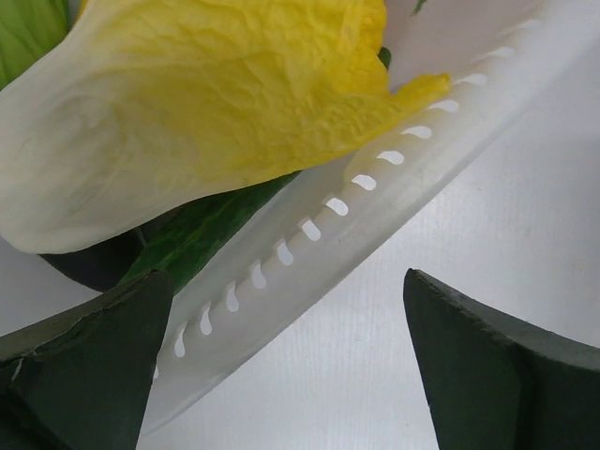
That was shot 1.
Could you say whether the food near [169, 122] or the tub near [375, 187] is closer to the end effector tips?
the tub
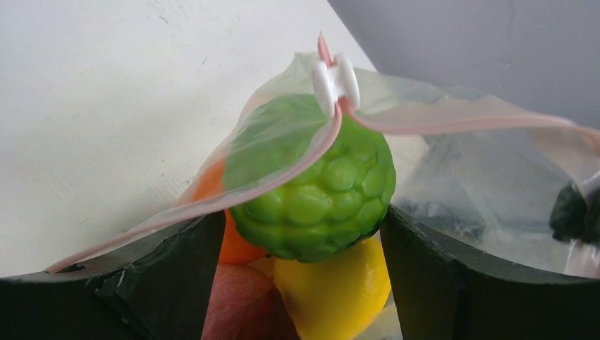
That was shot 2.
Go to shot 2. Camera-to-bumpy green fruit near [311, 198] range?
111 mm
